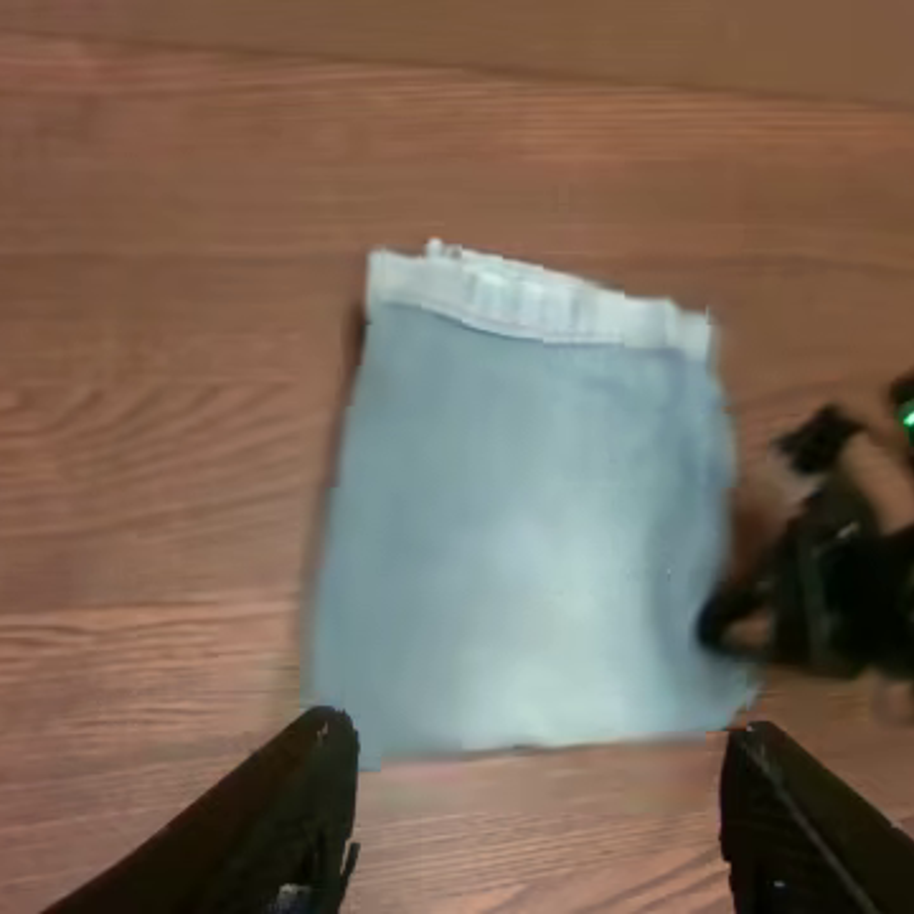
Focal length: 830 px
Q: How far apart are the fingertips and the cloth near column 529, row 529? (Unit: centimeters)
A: 38.5
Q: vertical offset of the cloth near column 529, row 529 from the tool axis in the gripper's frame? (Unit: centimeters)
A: down by 17.6
